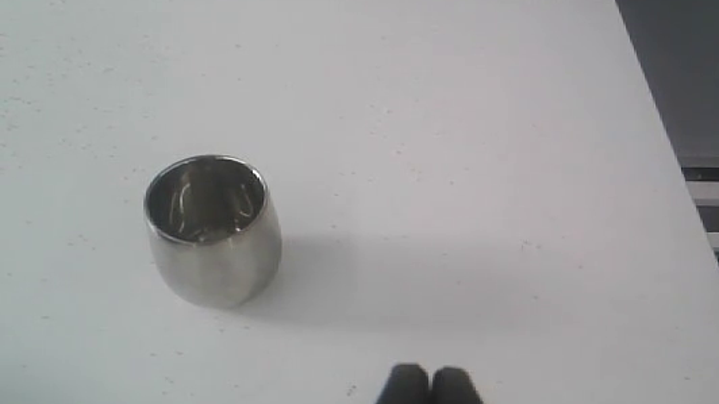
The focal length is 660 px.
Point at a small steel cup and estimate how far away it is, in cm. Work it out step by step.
Pixel: (208, 207)
Edges: (195, 156), (232, 306)
Size in pixels = √((232 − 195)² + (306 − 156)²) = 154 px
True size ≈ 9.2 cm
Distance from the camera = focal length × true size ÷ size in pixels = 660 × 9.2 ÷ 154 = 39.4 cm
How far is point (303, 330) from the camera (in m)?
0.418
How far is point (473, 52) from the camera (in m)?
0.604
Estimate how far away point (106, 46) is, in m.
0.568
